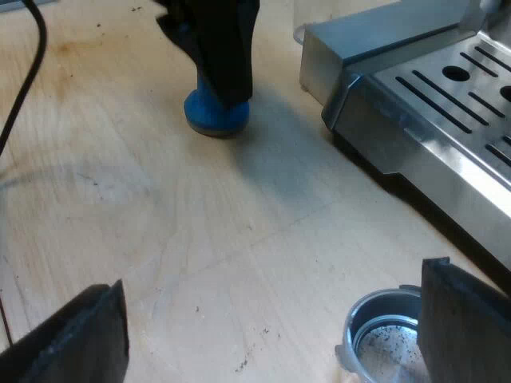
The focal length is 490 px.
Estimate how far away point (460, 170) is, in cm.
28.3
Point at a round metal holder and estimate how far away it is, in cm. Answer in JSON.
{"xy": [382, 339], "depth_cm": 24.8}
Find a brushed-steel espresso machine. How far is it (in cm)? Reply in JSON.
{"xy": [359, 56], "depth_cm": 36.6}
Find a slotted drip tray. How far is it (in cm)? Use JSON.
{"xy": [455, 96], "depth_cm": 32.5}
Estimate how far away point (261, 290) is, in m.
0.285
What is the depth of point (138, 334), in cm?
26.4
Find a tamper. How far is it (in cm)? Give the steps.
Position in the image: (215, 116)
Opposite edges: (187, 97), (243, 128)
Span in pixels = √((243 − 187)² + (128 − 97)²) = 64 px
Real span ≈ 4.9 cm
Distance = focal length × real span / span in pixels = 490 × 4.9 / 64 = 37.5 cm
